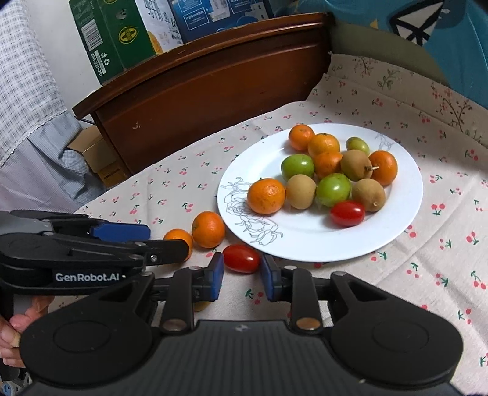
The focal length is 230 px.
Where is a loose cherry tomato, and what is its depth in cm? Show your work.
Location: (240, 258)
Edges: (238, 272), (243, 244)
Apparent size = sqrt((243 - 238)^2 + (272 - 244)^2) = 28 px
Actual size: about 2.1 cm
Depth = focal length * actual size / apparent size = 230 * 2.1 / 28 = 17.2 cm
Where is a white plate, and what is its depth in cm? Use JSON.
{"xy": [396, 231], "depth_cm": 13.4}
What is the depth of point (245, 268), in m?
0.161
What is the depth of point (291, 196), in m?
0.182
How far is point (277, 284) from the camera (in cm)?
9.7
